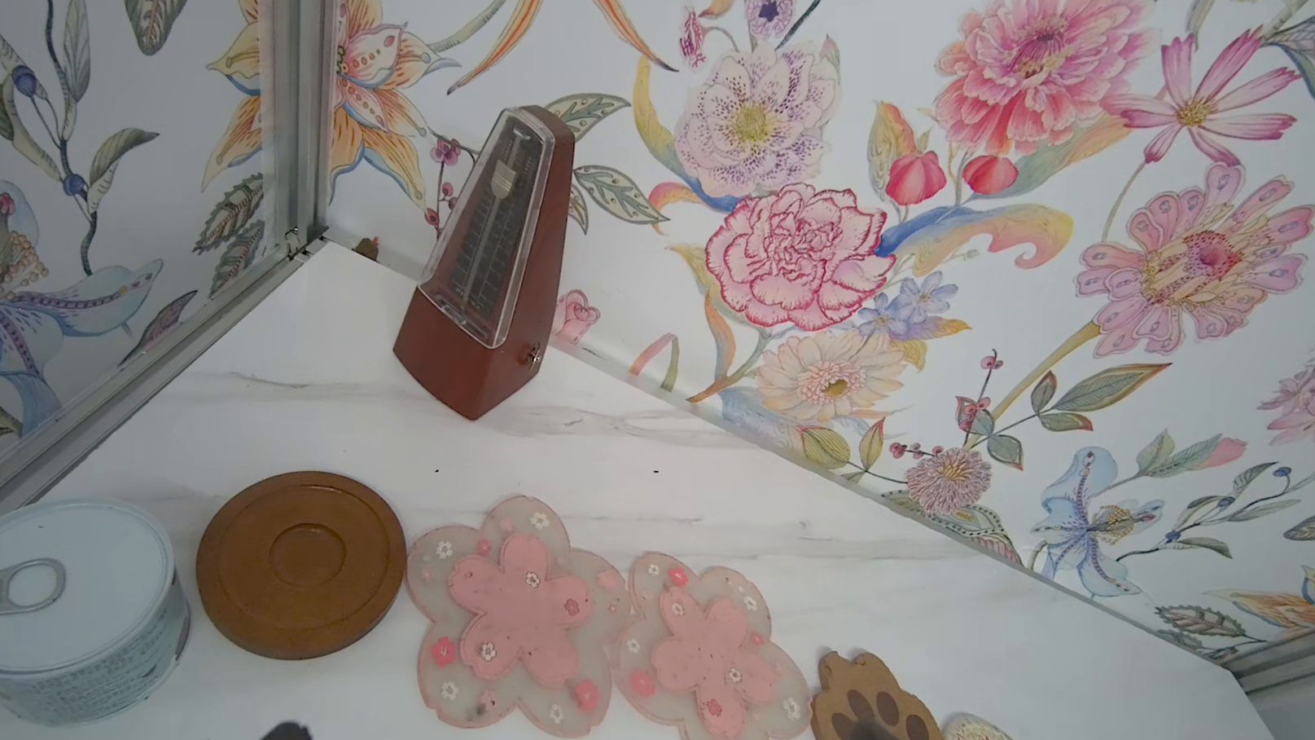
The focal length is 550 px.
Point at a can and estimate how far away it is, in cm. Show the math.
Position in the image: (57, 597)
Edge pixels: (29, 506), (89, 721)
Apparent size = √((89 − 29)² + (721 − 506)²) = 223 px
Physical size ≈ 9.1 cm
Depth = focal length × physical size / apparent size = 550 × 9.1 / 223 = 22.4 cm
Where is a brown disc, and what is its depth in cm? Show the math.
Position in the image: (301, 561)
Edge pixels: (301, 472), (301, 658)
Apparent size = 658 − 472 = 186 px
Physical size ≈ 10.7 cm
Depth = focal length × physical size / apparent size = 550 × 10.7 / 186 = 31.6 cm
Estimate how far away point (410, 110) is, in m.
0.478
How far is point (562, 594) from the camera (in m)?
0.376
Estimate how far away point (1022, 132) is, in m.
0.412
